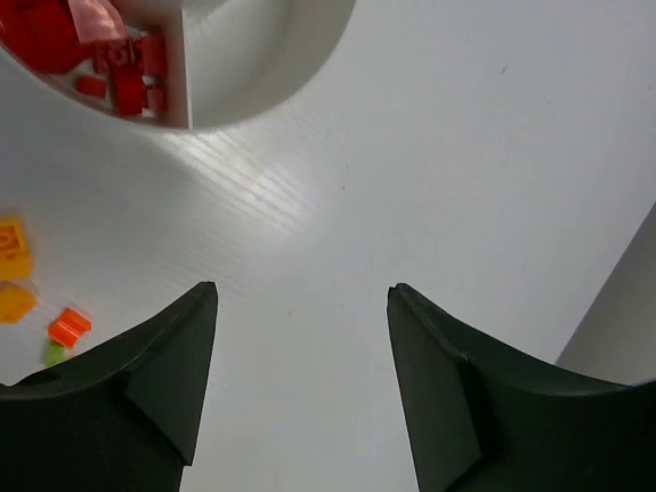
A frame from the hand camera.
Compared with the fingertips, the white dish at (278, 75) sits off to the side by 0.010 metres left.
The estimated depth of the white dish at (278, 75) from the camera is 0.205 metres.
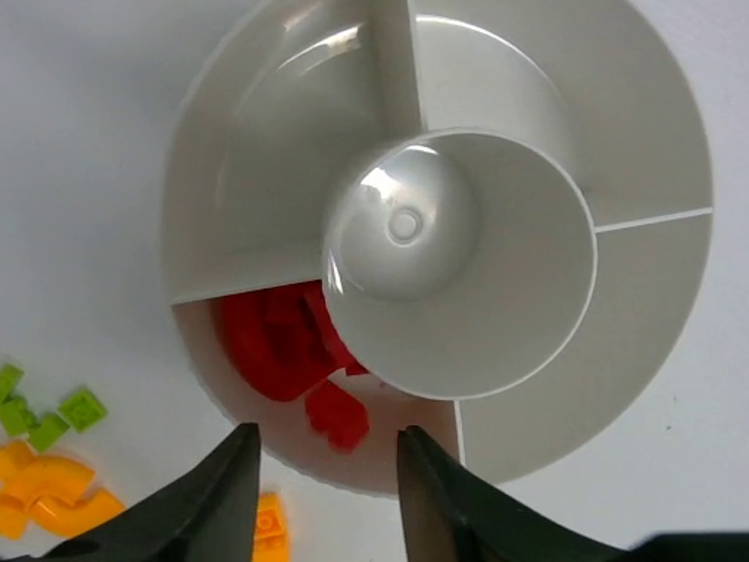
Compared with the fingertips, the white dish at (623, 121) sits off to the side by 0.085 metres right.
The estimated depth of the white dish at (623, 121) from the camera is 0.165 metres.
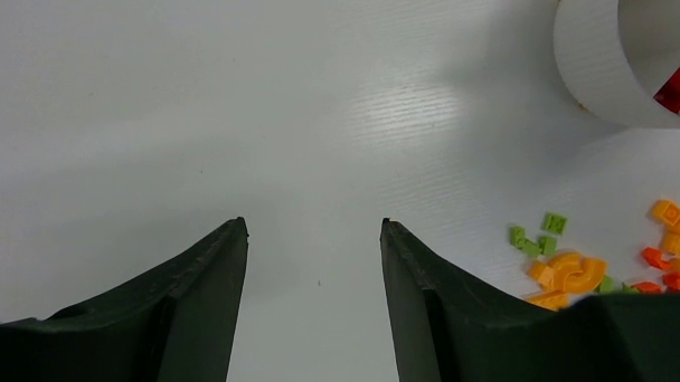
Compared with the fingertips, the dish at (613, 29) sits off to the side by 0.183 metres right.
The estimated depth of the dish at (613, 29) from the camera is 0.270 metres.
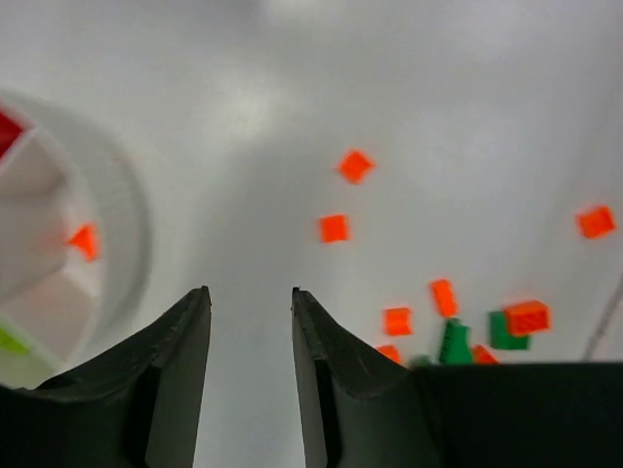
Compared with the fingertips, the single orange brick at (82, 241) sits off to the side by 0.097 metres left.
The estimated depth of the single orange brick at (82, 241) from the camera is 0.248 metres.
